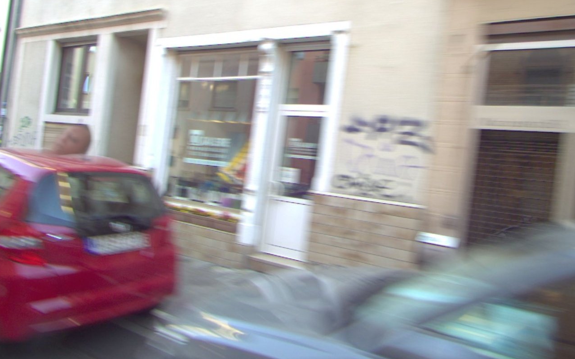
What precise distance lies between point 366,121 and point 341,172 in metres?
0.71

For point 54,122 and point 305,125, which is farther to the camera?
point 305,125

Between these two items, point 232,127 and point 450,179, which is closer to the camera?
point 450,179

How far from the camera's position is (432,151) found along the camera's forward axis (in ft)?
16.8

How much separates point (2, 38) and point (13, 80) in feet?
4.45

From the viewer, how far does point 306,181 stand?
11300 mm

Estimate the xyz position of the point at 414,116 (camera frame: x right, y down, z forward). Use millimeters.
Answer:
(1529, -722, 5272)

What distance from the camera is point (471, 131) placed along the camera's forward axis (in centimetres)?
488

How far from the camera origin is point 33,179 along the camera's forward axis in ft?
10.9

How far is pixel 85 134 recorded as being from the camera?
363 inches

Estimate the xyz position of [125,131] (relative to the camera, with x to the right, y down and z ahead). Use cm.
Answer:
(-330, -95, 930)

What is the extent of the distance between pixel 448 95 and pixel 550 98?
1043 millimetres

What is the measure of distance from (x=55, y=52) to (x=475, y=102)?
9094mm

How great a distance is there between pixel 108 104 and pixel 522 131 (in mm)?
7453

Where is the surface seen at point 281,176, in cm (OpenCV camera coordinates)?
(-9, -4, 671)

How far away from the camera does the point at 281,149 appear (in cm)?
680

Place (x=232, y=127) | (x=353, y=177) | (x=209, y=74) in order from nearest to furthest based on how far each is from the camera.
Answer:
(x=353, y=177)
(x=209, y=74)
(x=232, y=127)

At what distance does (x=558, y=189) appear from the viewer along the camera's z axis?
16.7 ft

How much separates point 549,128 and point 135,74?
25.4 ft

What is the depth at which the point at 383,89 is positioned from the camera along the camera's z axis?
5531 mm

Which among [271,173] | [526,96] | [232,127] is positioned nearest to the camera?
[526,96]

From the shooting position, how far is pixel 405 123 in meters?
5.33

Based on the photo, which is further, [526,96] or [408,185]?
[408,185]
